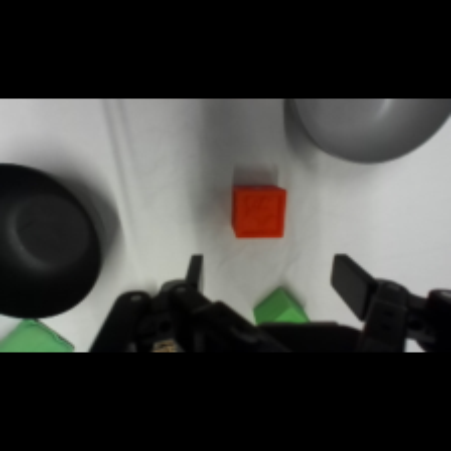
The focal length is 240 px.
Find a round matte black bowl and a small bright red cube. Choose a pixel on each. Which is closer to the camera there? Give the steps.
Round matte black bowl: pixel (51, 256), depth ≈ 32.5 cm
Small bright red cube: pixel (258, 212), depth ≈ 27.3 cm
Comparison: 27.3 < 32.5
Closer to the camera: small bright red cube
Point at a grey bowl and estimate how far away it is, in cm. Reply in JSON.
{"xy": [361, 129], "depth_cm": 30.2}
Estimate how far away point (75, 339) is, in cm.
35.9
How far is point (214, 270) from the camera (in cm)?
34.0
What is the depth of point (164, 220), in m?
0.32
